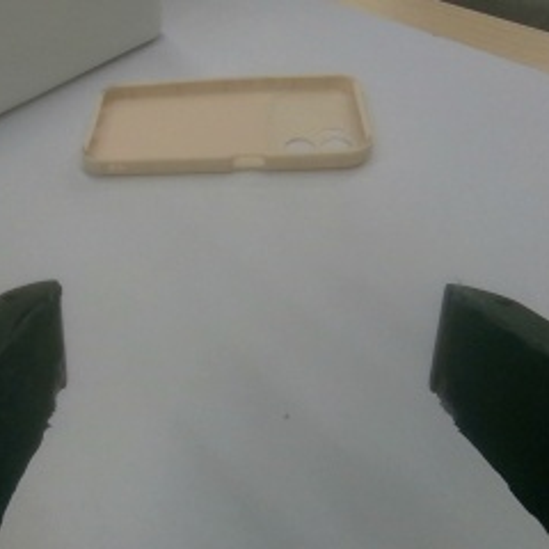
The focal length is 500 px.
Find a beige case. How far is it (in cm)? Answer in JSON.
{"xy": [229, 126], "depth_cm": 30.3}
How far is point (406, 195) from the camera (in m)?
0.255
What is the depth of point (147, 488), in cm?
18.0
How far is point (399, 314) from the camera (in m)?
0.214
